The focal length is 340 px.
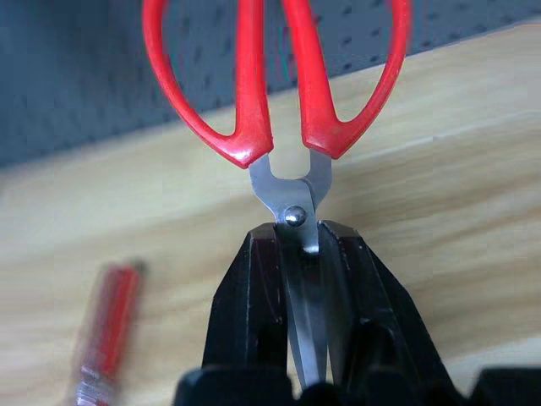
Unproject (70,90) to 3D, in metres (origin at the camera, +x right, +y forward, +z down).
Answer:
(-0.163, 0.269, -0.095)

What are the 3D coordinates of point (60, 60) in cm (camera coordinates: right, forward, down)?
(-15.8, 24.8, -11.0)

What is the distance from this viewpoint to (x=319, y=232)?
0.322 ft

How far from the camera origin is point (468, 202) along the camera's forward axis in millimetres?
203

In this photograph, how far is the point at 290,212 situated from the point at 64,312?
7.98 inches

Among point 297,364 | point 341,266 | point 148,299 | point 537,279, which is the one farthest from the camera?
point 148,299

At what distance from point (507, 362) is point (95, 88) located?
33.1 cm

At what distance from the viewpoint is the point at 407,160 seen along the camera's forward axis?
229 mm

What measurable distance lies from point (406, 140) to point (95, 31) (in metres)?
0.237

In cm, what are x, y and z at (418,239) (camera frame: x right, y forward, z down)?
(8.9, 19.7, 2.1)

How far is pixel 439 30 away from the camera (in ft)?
0.909

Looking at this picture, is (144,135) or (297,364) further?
(144,135)

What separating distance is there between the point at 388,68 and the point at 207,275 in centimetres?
16.3

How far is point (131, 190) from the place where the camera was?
10.82 inches

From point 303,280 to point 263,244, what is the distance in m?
0.023

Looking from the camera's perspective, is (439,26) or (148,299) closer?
(148,299)

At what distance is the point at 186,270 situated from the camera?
223 mm

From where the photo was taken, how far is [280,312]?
0.214ft

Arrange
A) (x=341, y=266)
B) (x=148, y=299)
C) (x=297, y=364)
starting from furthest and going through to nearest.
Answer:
(x=148, y=299)
(x=297, y=364)
(x=341, y=266)

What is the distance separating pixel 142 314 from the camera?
21.1cm

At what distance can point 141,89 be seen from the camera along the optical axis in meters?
0.279

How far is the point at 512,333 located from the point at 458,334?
25 millimetres

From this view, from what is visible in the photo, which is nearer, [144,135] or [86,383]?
[86,383]
